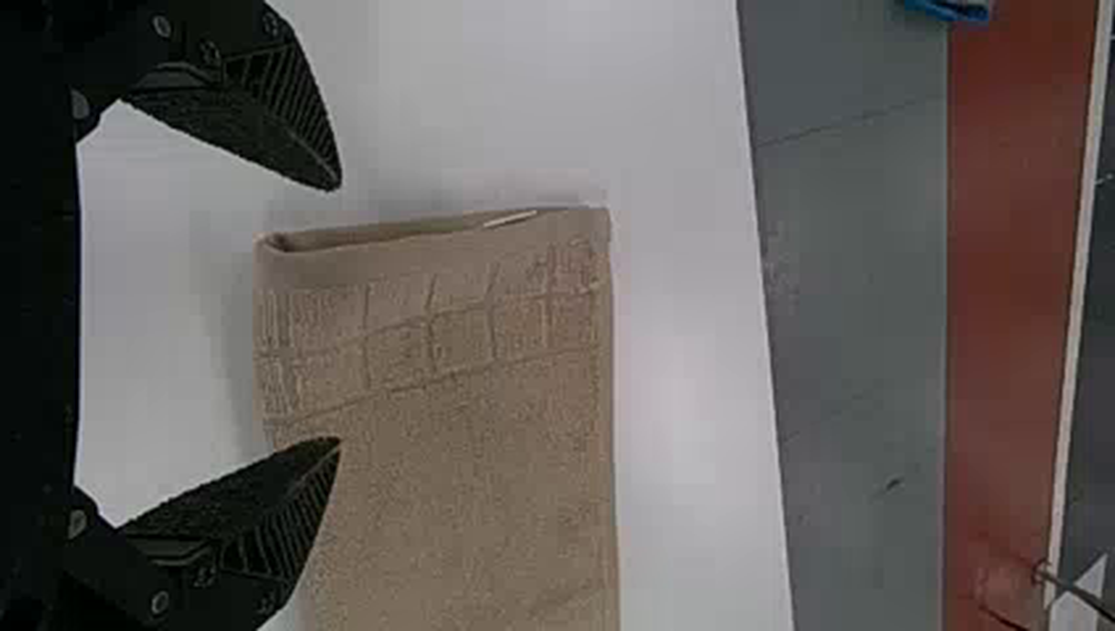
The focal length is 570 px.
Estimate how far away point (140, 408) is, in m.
0.221
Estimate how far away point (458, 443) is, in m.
0.285
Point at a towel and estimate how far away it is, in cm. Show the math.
Pixel: (435, 322)
Edges: (267, 426), (612, 418)
Size in the image = sqrt((612 - 267)^2 + (426 - 418)^2) = 345 px
Physical size: about 17.4 cm
Depth = focal length * physical size / size in the image = 570 * 17.4 / 345 = 28.7 cm
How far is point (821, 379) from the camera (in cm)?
167.3
